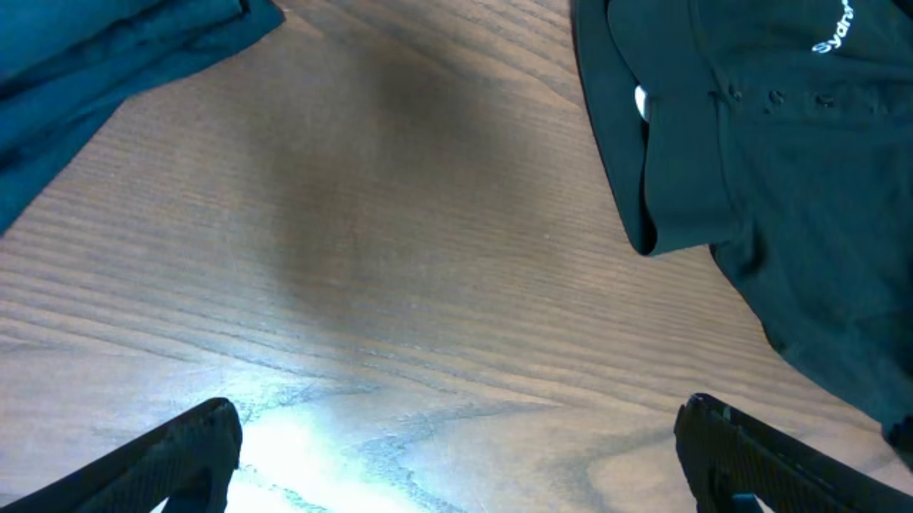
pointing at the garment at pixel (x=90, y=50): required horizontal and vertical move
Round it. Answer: 16 cm left, 7 cm up
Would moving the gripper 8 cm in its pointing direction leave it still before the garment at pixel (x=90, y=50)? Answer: Yes
